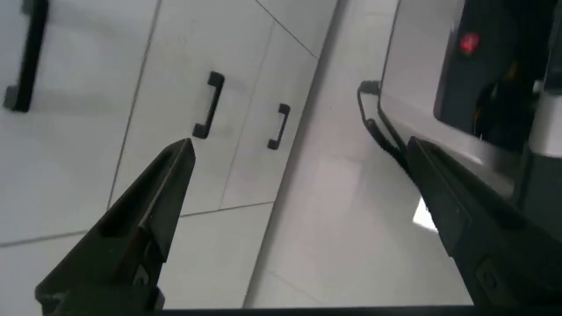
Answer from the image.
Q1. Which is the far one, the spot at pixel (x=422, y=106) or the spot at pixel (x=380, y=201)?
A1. spot at pixel (x=380, y=201)

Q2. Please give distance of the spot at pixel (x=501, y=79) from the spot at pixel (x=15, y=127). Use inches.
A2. 24.3

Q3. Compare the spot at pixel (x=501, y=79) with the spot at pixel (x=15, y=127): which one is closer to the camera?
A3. spot at pixel (x=15, y=127)

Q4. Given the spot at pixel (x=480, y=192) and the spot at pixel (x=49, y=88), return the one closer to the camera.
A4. spot at pixel (x=480, y=192)

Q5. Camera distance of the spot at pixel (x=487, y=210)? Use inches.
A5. 3.4

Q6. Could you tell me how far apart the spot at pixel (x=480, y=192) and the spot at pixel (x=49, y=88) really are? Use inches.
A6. 13.2

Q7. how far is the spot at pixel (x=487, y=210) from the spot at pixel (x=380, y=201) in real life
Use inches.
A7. 25.1

